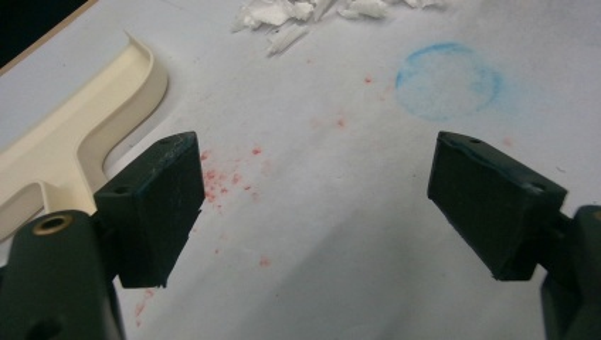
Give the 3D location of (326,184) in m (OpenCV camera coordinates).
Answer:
(0.012, 0.007, 0.139)

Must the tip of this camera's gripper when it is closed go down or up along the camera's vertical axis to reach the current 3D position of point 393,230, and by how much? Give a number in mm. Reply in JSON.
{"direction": "down", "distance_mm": 28}

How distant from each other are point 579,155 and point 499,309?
0.065 m

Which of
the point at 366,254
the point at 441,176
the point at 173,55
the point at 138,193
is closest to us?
the point at 138,193

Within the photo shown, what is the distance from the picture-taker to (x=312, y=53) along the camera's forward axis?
0.186 m

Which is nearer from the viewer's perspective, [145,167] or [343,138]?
[145,167]

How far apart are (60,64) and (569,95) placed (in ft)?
1.281

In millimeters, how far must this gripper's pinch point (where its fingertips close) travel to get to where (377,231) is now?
41

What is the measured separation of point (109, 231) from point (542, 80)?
0.168m

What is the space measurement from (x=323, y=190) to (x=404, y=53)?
3.46 inches

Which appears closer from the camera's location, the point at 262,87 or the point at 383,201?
the point at 383,201

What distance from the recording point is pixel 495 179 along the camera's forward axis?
2.85 inches

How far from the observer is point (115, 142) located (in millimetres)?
198

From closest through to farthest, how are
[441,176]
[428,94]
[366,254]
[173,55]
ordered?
[441,176]
[366,254]
[428,94]
[173,55]

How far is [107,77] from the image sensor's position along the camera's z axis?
0.247 meters

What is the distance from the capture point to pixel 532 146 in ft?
0.390

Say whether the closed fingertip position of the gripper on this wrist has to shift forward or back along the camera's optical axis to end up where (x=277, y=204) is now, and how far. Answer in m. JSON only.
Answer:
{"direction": "forward", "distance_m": 0.034}

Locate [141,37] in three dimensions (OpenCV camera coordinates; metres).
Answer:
(-0.141, -0.117, 0.270)

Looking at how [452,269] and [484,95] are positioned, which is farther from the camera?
[484,95]

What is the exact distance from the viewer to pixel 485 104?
13.4cm

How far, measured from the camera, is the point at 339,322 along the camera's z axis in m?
0.110

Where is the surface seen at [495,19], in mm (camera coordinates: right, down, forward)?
(98, -77, 154)

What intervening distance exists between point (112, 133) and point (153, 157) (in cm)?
13.2

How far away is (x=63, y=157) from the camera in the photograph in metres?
0.213

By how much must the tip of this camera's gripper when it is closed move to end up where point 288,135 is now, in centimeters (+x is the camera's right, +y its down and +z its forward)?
(-1.1, -1.4, 5.3)

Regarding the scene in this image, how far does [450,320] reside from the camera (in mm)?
100

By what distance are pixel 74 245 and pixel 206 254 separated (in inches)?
3.24
